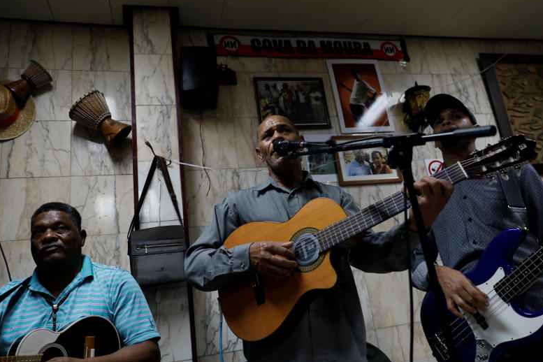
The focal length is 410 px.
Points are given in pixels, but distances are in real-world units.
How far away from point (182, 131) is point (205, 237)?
1650 millimetres

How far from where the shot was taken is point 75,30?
3655 mm

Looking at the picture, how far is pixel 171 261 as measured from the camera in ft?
9.01

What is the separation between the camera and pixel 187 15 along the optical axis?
3.71 metres

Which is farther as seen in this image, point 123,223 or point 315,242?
point 123,223

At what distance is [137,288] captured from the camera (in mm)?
2038

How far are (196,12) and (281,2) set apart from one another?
784 millimetres

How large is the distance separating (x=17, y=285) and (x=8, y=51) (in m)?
2.38

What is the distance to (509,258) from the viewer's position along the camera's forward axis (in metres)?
1.75

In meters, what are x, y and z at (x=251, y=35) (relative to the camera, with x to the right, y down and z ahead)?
(-0.19, -1.41, 3.95)

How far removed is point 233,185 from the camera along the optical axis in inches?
135

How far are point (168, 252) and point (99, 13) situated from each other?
224 centimetres

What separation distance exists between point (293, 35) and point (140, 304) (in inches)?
119

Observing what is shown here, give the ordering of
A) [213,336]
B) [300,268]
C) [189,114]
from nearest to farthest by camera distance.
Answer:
[300,268] < [213,336] < [189,114]

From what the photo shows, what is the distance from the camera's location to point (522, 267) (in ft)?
5.60

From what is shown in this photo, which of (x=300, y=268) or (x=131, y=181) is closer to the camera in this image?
(x=300, y=268)

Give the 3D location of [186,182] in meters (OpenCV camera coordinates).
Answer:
(-0.68, 0.01, 3.35)

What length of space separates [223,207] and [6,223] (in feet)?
6.17

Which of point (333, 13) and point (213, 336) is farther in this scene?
point (333, 13)

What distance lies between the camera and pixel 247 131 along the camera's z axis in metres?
3.60

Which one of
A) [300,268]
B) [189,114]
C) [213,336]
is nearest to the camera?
[300,268]

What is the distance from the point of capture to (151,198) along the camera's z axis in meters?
3.07

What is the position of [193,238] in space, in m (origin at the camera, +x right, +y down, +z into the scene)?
(-0.60, 0.44, 3.21)
